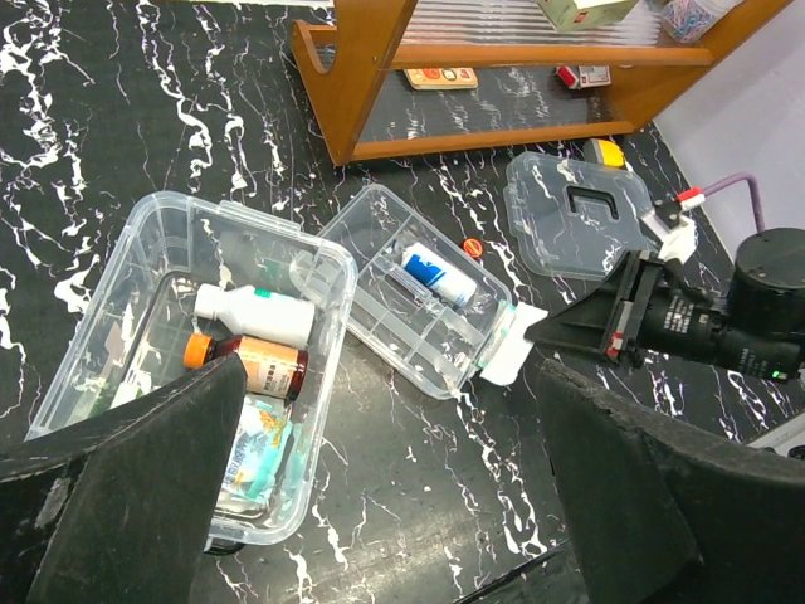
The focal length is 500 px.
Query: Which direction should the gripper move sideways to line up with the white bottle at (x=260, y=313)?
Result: Left.
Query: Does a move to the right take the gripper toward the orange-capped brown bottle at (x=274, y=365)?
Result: Nope.
